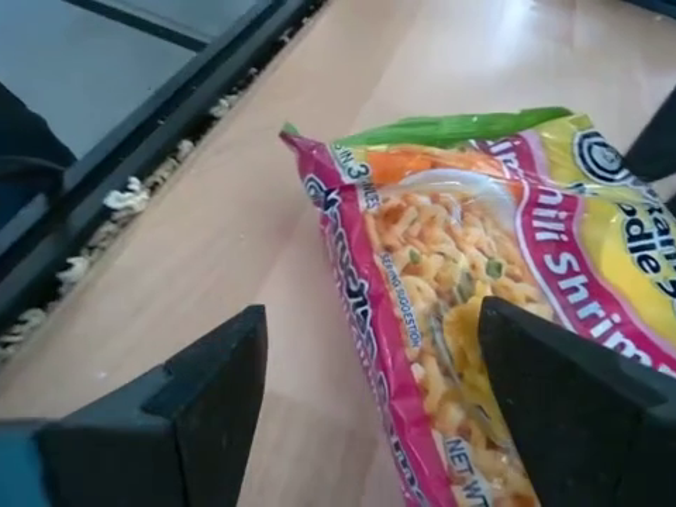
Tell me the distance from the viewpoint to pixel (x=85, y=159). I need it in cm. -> 13.8
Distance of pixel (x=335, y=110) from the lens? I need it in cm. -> 17.5
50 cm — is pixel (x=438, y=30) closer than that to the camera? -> Yes
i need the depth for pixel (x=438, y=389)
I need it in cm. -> 10.2
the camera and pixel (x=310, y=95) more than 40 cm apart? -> No
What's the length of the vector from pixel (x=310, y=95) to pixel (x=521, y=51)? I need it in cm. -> 11.7
